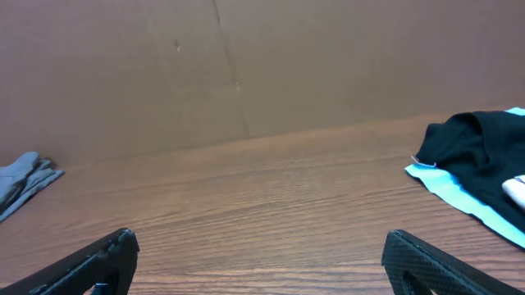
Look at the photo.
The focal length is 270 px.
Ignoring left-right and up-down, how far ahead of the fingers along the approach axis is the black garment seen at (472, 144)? Projected onto the approach axis, the distance from the fingertips to the black garment seen at (472, 144) comes to 26.6 centimeters.
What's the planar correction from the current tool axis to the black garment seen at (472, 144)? Aligning the claw with the black garment seen at (472, 144) in the gripper's own frame takes 29.5 centimeters to the right and 7.9 centimeters down.
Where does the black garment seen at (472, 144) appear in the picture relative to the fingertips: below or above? In the picture, the black garment seen at (472, 144) is above the fingertips.
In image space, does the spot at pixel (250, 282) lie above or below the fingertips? The spot at pixel (250, 282) appears below the fingertips in the picture.
